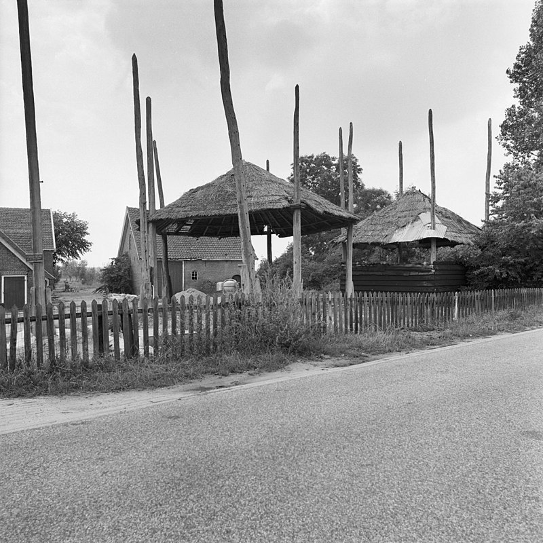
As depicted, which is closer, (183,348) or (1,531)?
(1,531)

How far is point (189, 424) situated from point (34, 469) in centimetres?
134

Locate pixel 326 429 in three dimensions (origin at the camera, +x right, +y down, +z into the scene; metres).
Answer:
(0.50, 1.45, 3.88)

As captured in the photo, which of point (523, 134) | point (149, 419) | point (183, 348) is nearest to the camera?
point (149, 419)

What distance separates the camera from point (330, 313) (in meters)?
9.38

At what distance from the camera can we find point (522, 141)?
25.3 meters

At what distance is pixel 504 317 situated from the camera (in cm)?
1355

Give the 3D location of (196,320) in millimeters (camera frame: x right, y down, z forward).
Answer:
(-1271, 823, 7199)

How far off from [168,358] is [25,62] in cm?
652

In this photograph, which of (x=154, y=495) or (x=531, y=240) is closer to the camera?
(x=154, y=495)

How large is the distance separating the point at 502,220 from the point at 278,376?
15.2 metres

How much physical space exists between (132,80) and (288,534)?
42.5 ft

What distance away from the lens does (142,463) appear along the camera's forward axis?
3.19 metres

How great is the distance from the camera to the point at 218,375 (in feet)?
20.6

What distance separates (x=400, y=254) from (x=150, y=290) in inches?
519

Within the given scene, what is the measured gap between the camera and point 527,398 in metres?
4.97

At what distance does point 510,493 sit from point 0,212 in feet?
127

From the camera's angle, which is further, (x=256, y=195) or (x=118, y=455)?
(x=256, y=195)

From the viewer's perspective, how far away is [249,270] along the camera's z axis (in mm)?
8750

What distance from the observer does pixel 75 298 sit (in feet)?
105

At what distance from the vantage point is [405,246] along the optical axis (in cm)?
2133

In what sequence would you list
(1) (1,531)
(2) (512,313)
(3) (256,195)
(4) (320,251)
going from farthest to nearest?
(4) (320,251) > (2) (512,313) > (3) (256,195) > (1) (1,531)

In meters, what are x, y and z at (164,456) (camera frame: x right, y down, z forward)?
(-0.84, 1.45, 3.32)
